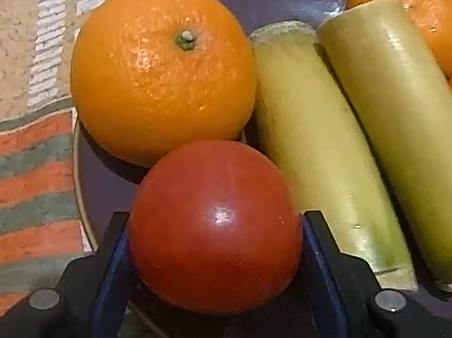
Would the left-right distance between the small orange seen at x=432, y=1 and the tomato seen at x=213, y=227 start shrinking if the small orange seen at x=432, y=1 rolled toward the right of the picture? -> no
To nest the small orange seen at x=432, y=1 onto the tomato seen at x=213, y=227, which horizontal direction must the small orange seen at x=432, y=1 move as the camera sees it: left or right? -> left
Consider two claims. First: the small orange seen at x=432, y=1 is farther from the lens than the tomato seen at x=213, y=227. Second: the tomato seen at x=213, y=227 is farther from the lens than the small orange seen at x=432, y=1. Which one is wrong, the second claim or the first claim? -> the second claim
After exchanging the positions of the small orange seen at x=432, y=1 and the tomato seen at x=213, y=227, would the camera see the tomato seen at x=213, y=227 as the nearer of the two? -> no
